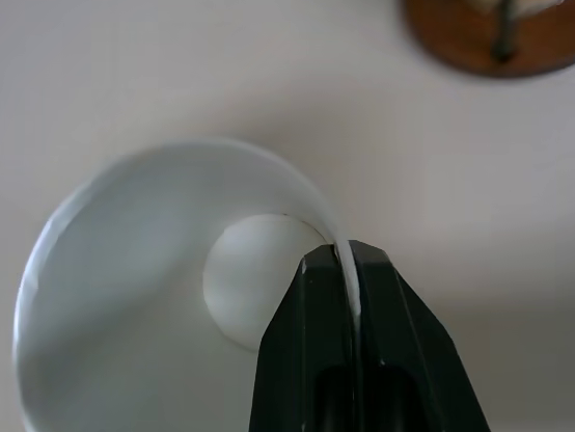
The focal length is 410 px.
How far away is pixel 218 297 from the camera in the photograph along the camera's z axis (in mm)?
136

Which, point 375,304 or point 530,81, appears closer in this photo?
point 375,304

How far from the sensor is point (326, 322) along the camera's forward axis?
0.216ft

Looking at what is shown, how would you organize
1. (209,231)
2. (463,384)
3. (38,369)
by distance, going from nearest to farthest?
(463,384) < (38,369) < (209,231)

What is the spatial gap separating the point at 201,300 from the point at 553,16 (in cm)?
17.7

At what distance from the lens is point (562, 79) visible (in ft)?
0.530

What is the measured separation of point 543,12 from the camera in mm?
163

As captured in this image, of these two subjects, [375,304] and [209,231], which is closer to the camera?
[375,304]

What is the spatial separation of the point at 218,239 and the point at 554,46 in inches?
6.05

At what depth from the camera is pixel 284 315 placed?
0.069m

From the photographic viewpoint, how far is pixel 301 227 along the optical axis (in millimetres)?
132

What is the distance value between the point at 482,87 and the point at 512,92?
0.012 metres

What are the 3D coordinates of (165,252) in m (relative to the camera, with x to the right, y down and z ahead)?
(-0.035, 0.010, 0.117)

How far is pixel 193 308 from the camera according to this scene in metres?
0.131

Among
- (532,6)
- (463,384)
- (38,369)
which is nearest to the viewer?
(463,384)

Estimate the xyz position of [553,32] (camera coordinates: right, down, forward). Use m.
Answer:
(0.108, -0.075, 0.161)

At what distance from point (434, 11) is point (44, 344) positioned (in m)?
0.194

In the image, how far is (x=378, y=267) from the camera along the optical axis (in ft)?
0.244

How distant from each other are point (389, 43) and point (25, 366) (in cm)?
18.6

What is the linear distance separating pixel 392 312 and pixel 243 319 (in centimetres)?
7.6

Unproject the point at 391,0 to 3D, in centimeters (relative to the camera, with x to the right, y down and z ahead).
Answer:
(5.0, -10.4, 19.3)

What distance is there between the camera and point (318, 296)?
0.230ft

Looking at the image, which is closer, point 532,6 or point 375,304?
point 375,304
